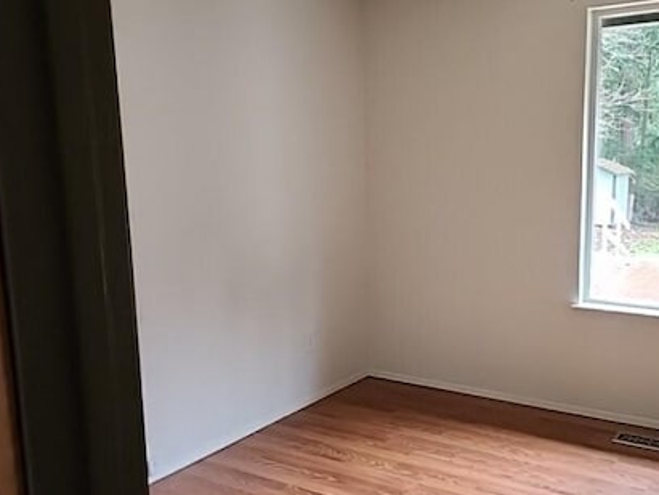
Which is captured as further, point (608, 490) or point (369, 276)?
point (369, 276)

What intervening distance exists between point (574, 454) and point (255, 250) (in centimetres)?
191

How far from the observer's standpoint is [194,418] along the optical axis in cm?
349

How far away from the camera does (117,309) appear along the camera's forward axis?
66 cm

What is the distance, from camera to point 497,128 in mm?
4003

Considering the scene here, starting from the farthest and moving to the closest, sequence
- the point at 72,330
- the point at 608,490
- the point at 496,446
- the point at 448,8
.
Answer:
1. the point at 448,8
2. the point at 496,446
3. the point at 608,490
4. the point at 72,330

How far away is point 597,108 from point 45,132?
3.60 meters

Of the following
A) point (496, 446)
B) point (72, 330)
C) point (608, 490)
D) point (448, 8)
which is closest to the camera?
point (72, 330)

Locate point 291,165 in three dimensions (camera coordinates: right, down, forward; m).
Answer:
(-0.20, -0.45, 4.00)

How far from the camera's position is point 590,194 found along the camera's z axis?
3783 mm

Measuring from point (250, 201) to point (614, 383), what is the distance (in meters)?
2.18

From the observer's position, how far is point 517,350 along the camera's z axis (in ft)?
13.4

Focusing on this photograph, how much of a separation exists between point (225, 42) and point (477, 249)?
1798 mm

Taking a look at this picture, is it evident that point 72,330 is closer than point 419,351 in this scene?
Yes

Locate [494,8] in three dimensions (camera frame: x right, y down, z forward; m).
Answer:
(0.91, -1.31, 3.94)

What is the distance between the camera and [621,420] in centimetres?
372

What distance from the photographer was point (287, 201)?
3994mm

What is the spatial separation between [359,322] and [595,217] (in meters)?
1.64

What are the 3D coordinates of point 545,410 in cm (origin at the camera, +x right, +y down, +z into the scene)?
(123, 93, 395)

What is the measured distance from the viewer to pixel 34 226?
0.61 meters

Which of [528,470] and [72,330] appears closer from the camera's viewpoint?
[72,330]

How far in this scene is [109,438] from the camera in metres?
0.65

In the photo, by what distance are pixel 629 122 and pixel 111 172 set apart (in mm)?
3546
